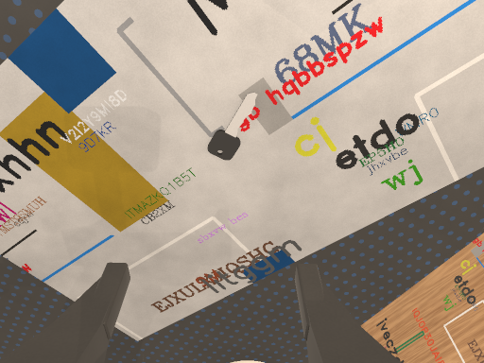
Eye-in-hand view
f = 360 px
Looking down the gripper's axis, the fingertips are behind point (426, 102) by 12.3 cm.
Of the key and point (325, 37), the one the claw is nearest to is the key.
The left/right displacement of point (12, 160) relative to the tool tip is 14.7 cm left.
With respect to the gripper tips, the lateral displacement of point (426, 102) is 13.1 cm right.
Along the tool axis, point (12, 160) sits beyond the tool tip by 12.0 cm.
